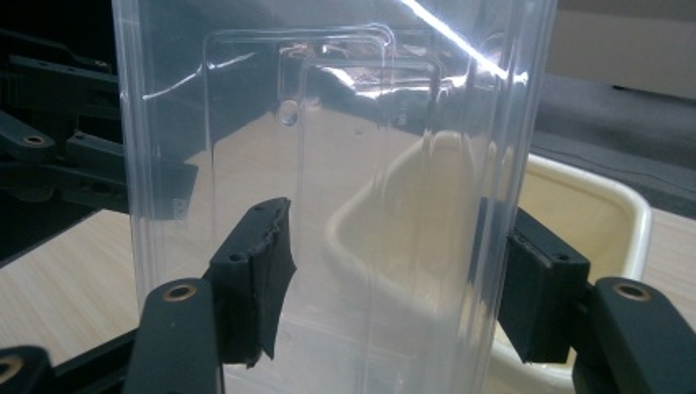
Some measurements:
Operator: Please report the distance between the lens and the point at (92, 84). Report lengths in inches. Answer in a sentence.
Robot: From the viewpoint of this photo, the point at (92, 84) is 6.5 inches away.
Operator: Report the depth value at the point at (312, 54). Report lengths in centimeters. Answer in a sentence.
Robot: The point at (312, 54) has a depth from the camera of 9.7 centimeters.
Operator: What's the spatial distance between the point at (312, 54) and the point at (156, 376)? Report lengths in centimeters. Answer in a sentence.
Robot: Between the point at (312, 54) and the point at (156, 376), the distance is 8.2 centimeters.
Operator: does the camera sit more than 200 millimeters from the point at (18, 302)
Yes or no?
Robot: yes
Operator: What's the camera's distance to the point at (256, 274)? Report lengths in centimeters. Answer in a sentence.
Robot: Measured from the camera, the point at (256, 274) is 6.9 centimeters away.
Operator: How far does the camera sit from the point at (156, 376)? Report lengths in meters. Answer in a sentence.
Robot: Relative to the camera, the point at (156, 376) sits at a depth of 0.046 meters.
